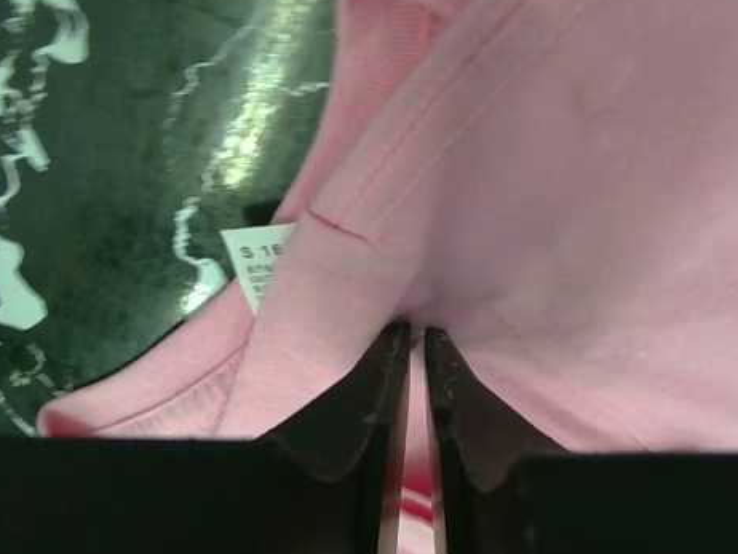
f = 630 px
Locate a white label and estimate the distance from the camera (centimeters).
column 262, row 264, 14.6 centimetres
